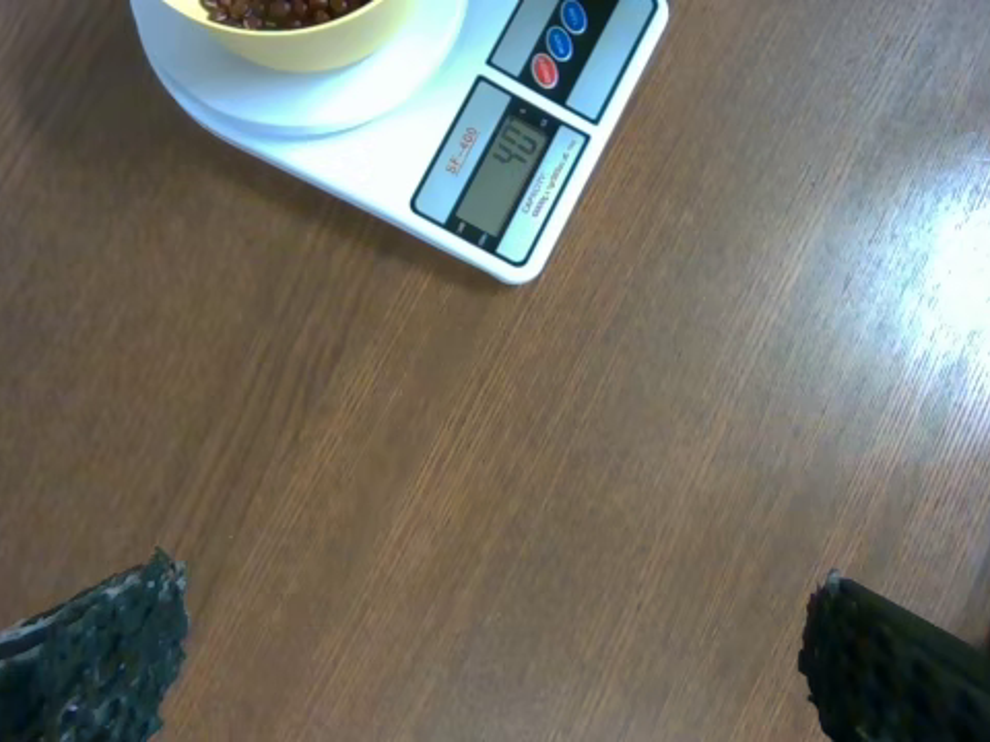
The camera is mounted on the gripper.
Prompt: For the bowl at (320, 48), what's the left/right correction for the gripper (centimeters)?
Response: left 6.7

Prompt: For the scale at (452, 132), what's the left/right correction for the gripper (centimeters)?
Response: left 2.3

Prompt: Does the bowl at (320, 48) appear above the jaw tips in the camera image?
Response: yes

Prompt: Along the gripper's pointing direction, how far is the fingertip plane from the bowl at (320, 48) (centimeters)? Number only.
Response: 19.7

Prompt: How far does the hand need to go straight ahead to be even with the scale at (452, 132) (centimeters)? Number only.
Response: 23.3

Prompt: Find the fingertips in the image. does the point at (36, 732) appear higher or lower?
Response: lower

